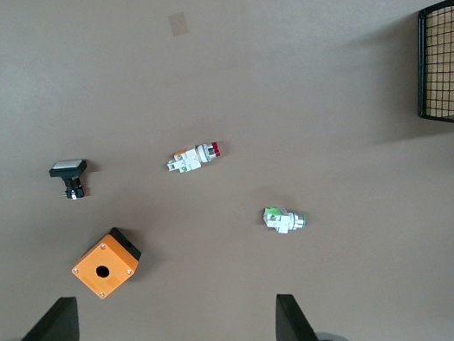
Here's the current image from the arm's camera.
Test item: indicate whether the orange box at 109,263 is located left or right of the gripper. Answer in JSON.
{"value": "left"}
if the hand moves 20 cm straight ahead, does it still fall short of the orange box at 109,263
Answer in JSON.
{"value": true}
